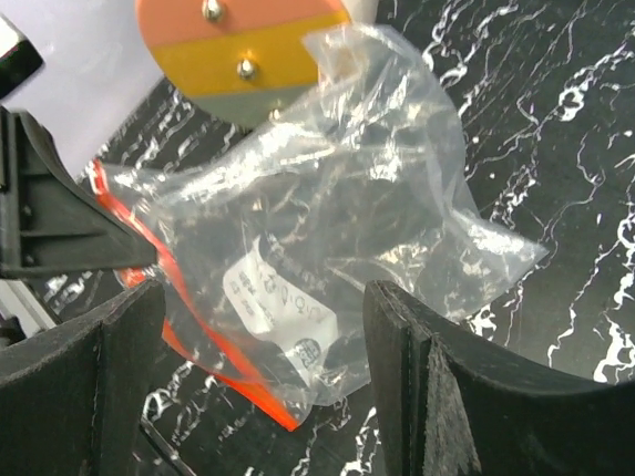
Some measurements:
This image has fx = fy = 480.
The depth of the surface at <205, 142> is 0.657 meters.
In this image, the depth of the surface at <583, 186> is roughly 0.458 meters.
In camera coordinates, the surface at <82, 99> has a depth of 0.709 meters.
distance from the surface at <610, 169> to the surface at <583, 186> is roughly 0.028 meters
